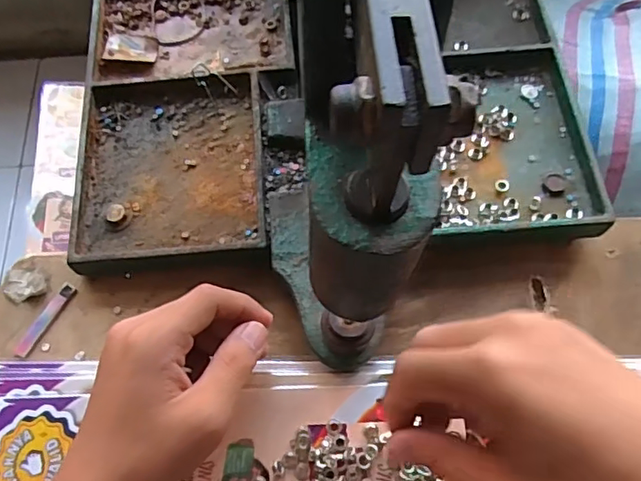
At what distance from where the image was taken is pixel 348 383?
0.322 meters

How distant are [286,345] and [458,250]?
136 millimetres

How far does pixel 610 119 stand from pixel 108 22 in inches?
33.86

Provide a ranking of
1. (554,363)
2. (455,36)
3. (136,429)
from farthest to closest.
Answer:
1. (455,36)
2. (136,429)
3. (554,363)

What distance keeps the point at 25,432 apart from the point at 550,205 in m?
0.359

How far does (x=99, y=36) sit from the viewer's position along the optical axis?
428 mm

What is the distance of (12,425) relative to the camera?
1.003 feet

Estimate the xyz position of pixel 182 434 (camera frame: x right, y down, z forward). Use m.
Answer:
(-0.065, 0.091, 0.249)

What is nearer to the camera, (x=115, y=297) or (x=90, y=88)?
(x=115, y=297)

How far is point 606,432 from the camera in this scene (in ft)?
0.669

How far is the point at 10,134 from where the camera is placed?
5.720 feet

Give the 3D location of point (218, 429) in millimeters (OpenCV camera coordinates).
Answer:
(-49, 91, 259)

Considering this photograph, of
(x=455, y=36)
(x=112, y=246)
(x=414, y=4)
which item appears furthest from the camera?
(x=455, y=36)

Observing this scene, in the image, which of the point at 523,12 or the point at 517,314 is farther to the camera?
the point at 523,12

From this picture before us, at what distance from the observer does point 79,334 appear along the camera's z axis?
1.153 ft

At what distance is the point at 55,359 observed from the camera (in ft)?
1.140

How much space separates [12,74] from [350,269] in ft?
6.231

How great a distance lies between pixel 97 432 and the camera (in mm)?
259

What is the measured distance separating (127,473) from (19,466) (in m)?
0.100

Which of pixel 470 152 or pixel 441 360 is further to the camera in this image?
pixel 470 152

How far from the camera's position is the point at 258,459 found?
12.03 inches

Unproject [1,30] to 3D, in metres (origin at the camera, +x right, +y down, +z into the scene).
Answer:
(-0.861, -0.568, 1.415)

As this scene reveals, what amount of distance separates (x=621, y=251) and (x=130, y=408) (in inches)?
13.12
